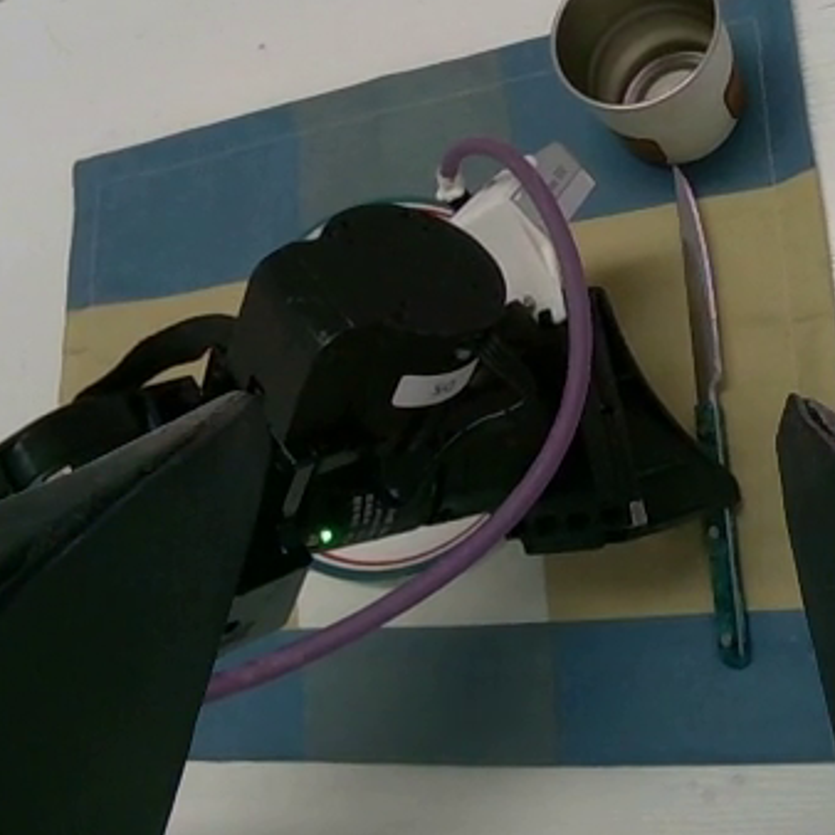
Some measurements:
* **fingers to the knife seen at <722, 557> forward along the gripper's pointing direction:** 4.2 in
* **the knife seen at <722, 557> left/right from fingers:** 3.1 in to the right
